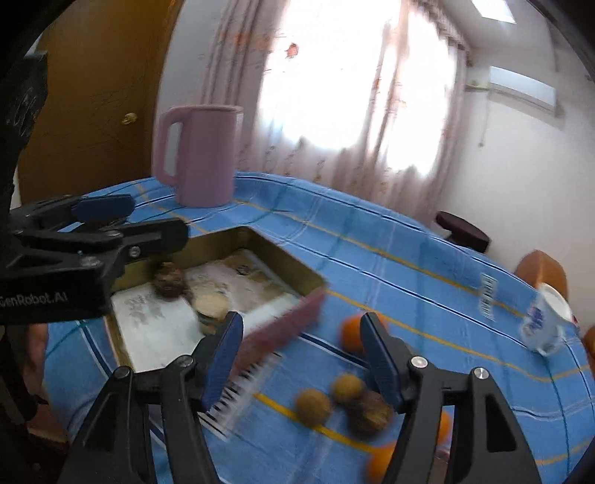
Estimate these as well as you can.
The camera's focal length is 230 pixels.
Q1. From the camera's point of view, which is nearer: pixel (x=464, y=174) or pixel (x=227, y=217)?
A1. That would be pixel (x=227, y=217).

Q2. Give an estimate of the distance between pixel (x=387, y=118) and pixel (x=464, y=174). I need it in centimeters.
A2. That's roughly 129.6 centimetres.

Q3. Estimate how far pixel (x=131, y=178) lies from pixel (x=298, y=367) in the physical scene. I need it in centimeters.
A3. Looks like 113.3 centimetres.

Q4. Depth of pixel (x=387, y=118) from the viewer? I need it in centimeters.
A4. 127.0 centimetres or so.

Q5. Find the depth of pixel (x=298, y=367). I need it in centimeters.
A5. Roughly 18.3 centimetres.

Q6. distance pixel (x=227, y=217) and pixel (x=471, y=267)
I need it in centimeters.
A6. It's about 47.0 centimetres.

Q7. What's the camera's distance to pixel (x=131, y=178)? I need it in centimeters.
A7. About 82.8 centimetres.

